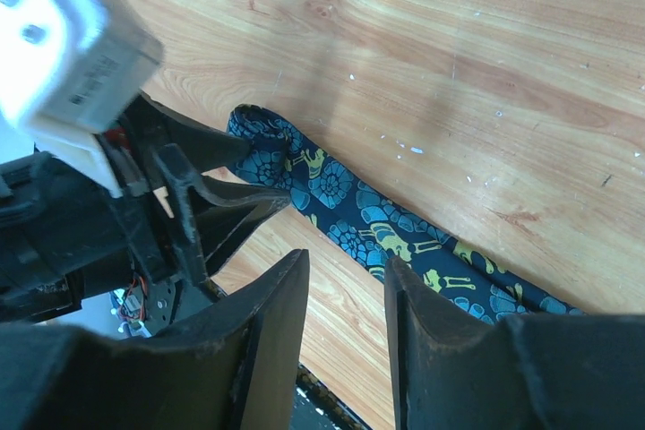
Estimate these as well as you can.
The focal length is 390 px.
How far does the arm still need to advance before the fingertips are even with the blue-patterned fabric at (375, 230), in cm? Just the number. 7.3
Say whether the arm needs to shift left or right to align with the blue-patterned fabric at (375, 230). right
